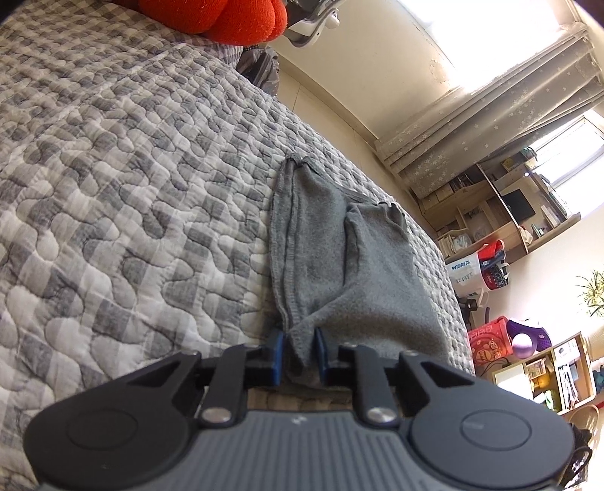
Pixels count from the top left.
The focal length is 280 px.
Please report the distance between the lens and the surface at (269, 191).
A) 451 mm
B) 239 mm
B
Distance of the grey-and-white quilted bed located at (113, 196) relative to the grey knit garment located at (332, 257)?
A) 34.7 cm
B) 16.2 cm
B
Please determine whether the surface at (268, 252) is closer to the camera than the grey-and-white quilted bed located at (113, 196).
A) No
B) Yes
A
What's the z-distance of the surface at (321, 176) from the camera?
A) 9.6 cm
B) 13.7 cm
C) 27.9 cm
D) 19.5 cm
C
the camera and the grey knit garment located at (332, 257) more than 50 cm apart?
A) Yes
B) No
B
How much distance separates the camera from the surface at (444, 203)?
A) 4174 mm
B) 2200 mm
B
